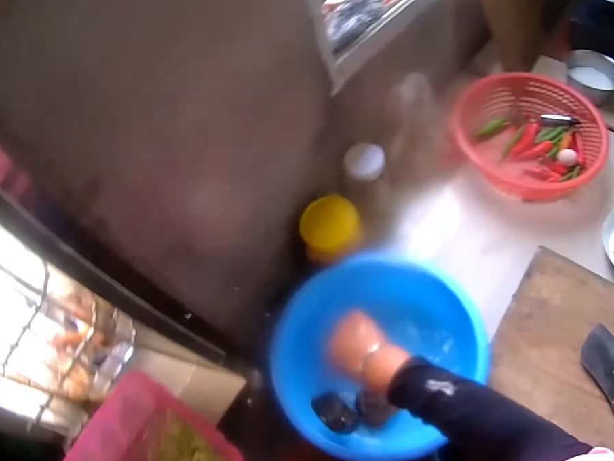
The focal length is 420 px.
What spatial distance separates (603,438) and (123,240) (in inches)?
28.48

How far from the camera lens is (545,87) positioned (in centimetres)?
80.3

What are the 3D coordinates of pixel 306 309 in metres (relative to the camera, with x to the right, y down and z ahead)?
(-0.003, 0.130, 0.686)

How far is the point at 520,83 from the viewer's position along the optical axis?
81.6cm

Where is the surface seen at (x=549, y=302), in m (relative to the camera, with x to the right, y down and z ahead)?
(0.399, 0.122, 0.603)

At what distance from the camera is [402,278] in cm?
69.7

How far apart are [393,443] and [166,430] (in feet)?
1.11

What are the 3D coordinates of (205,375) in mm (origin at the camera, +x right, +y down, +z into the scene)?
(-429, 569, 1580)

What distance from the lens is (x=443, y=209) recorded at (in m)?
0.82

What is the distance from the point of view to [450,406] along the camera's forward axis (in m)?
0.37

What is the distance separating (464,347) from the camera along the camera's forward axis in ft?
2.06

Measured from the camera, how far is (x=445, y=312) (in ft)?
2.19

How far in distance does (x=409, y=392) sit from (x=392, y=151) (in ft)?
1.77

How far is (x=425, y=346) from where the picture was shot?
65.4cm

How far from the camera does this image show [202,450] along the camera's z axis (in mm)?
496
